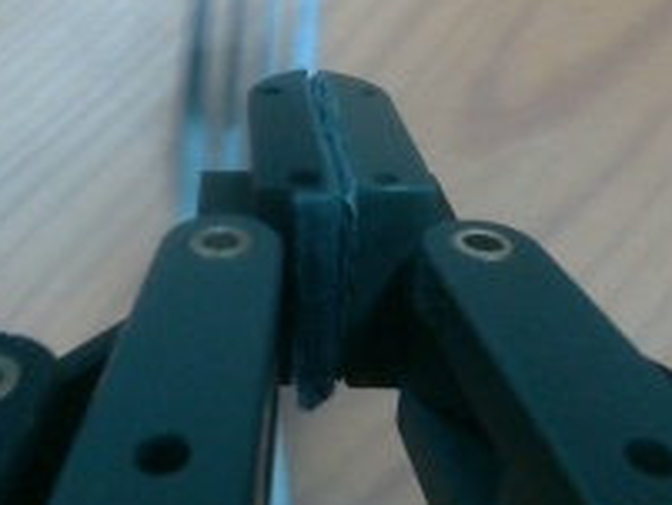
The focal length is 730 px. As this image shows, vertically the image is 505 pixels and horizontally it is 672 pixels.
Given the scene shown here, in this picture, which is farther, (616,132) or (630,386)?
(616,132)

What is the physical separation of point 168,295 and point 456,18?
98mm

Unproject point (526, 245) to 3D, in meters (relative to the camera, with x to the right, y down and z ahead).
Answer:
(0.021, -0.001, 0.083)

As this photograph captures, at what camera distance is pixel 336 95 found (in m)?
0.105

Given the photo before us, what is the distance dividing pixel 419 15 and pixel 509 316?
87 millimetres

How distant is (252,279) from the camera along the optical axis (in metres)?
0.073

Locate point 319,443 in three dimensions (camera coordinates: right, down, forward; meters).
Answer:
(-0.003, 0.033, 0.129)

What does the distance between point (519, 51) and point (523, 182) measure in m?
0.027

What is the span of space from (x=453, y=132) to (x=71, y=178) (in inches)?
2.82

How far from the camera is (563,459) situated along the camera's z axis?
0.057 metres

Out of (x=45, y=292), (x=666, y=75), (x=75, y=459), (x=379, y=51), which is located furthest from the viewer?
(x=666, y=75)

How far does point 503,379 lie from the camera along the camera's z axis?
0.065 m

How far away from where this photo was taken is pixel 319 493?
12.8 cm

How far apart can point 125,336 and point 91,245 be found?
0.192 ft

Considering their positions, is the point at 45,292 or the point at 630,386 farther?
the point at 45,292

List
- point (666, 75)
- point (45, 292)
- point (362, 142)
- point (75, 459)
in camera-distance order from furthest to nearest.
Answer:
point (666, 75) > point (45, 292) > point (362, 142) > point (75, 459)

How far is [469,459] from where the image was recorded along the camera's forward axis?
0.080 metres

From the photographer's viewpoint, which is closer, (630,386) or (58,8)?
(630,386)

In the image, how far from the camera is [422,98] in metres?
0.140

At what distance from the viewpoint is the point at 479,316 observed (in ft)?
0.236

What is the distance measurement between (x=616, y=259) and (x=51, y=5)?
0.118 meters

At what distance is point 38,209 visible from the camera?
4.55 inches

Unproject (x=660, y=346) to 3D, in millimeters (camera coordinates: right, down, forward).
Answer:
(64, 18, 154)
